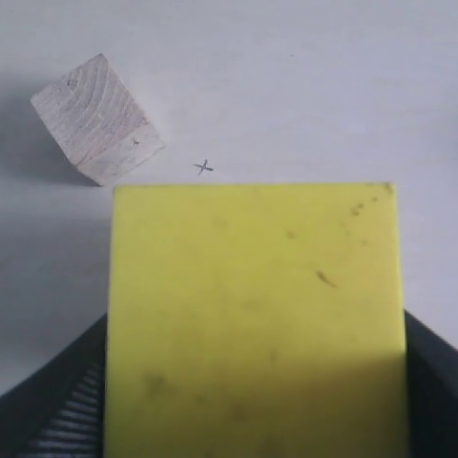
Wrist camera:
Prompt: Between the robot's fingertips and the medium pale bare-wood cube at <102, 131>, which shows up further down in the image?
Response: the robot's fingertips

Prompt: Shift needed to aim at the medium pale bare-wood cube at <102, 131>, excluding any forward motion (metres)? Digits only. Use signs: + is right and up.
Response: -0.064, 0.033

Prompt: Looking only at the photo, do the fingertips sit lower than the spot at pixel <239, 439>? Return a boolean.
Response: false

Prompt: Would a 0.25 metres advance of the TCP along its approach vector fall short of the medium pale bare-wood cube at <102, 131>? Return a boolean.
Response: false

